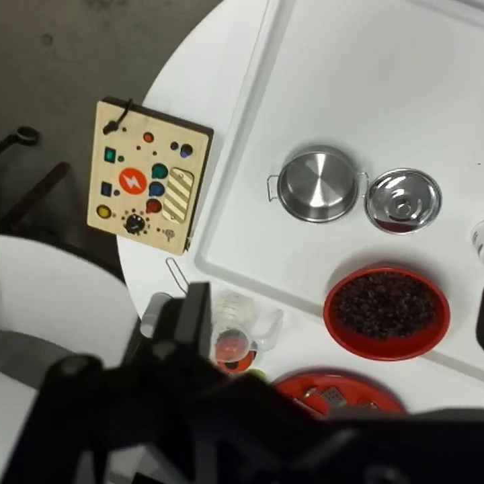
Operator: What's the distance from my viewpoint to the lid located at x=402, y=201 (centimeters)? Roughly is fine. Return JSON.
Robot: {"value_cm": 63}
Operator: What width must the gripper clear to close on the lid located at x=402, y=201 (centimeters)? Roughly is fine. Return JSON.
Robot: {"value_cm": 9}
